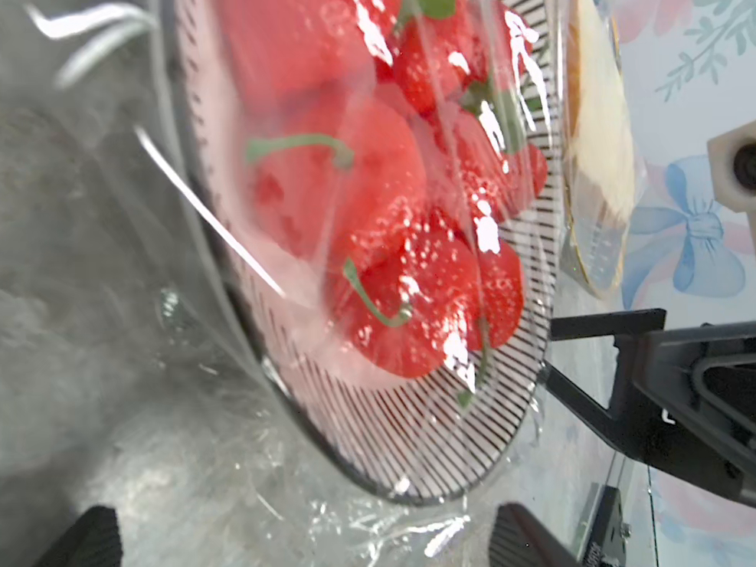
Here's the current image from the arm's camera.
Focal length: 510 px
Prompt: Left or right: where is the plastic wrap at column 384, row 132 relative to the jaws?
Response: right

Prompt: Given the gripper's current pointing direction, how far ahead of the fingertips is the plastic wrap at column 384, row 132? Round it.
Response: 5 centimeters

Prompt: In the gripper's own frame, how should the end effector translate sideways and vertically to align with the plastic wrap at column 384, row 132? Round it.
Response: right by 2 centimeters, then up by 6 centimeters

